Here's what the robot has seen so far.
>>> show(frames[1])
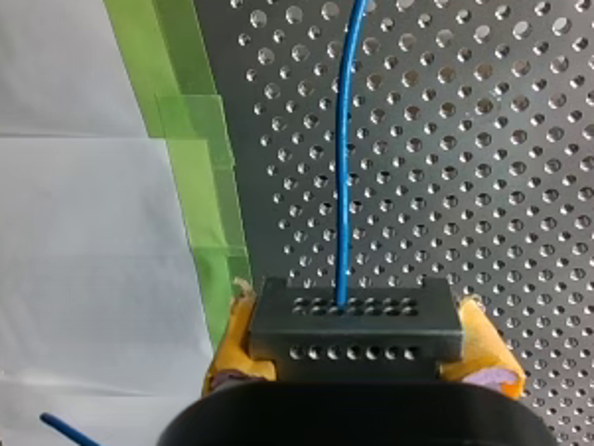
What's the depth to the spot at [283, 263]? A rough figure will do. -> about 414 millimetres
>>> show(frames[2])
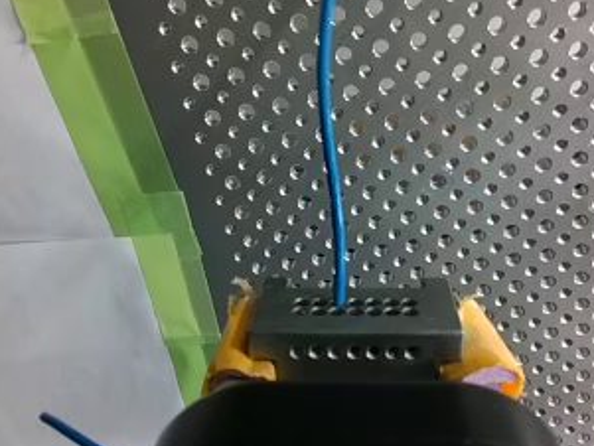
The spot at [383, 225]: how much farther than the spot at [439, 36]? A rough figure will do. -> about 53 millimetres
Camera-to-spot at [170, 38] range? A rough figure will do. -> about 326 millimetres
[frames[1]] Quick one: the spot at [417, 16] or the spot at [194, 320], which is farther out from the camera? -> the spot at [194, 320]
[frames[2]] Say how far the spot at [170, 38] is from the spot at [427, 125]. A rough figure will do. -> about 146 millimetres
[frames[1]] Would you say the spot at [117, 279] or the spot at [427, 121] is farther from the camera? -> the spot at [117, 279]
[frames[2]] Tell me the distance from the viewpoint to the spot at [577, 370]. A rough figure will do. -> about 392 millimetres
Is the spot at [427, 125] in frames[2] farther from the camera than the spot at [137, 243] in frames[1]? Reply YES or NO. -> NO
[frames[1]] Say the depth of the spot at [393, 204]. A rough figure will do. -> about 378 millimetres
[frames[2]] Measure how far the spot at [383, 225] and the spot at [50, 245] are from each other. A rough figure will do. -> about 215 millimetres
